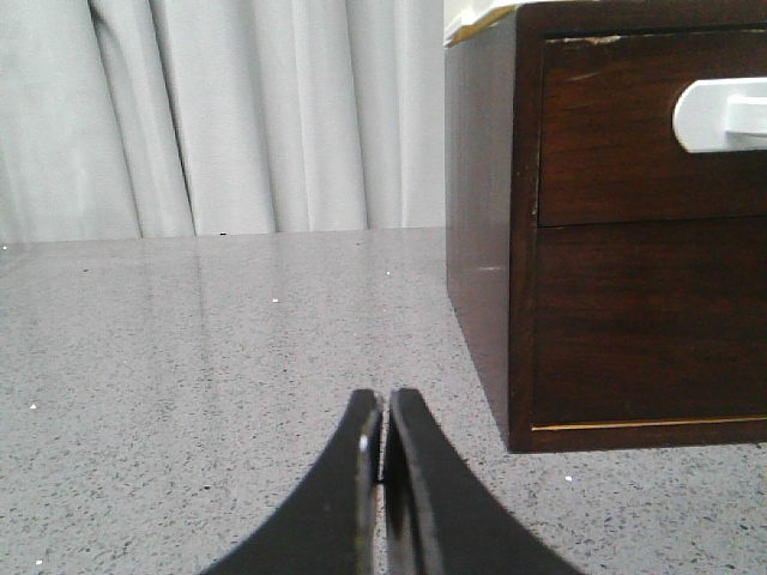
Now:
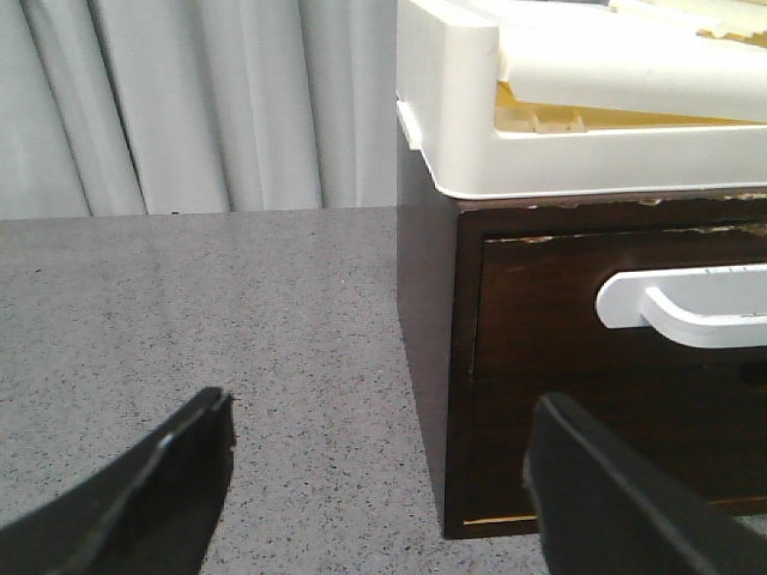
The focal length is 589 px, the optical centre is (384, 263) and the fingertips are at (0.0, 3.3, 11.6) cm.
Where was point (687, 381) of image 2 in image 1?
out of view
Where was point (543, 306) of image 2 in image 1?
[614, 126]
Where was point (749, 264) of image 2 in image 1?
out of view
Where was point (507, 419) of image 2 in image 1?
[579, 281]
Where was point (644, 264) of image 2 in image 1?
[725, 71]
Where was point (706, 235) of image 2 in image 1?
out of view
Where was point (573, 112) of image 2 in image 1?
out of view
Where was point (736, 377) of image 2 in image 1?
out of view
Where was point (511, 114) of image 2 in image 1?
out of view
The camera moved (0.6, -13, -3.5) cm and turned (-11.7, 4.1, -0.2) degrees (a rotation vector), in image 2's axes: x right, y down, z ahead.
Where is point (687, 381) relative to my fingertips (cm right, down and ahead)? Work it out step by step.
In image 1: out of view, so can't triangulate
Depth by eye ≈ 30.8 cm
Right of the camera ≈ 15.6 cm
Down from the camera ≈ 6.1 cm
Offset = (right, down, depth) - fingertips = (15.6, 6.1, 30.8) - (0.0, 3.3, 11.6) = (15.6, 2.8, 19.2) cm
Between the fingers? no
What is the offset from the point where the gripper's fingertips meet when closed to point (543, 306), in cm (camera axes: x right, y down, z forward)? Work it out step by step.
In image 1: (614, 126)
Lens distortion: small
Corrected for the turn = (614, 126) rotated by (11.7, -4.1, 0.2) degrees = (582, -3)
Shift in y = -3 - 306 = -309 px
Pixels from centre = -3 - 263 = -266 px
Depth = (focal length * move down - pixels from centre * move ahead) / shift = (589 * (-13) - (-266) * (-3.5)) / (-309) = (-7657 - 931) / (-309) = -8588 / (-309) = 27.8 cm
Right of the camera = (x - centre x) * depth / focal length = (543 - 384) * 27.8 / 589 = 7.5 cm
Down from the camera = (y - centre y) * depth / focal length = (306 - 263) * 27.8 / 589 = 2.0 cm
Offset = (right, down, depth) - fingertips = (7.5, 2.0, 27.8) - (0.0, 3.3, 11.6) = (7.5, -1.3, 16.2) cm
Between the fingers? no
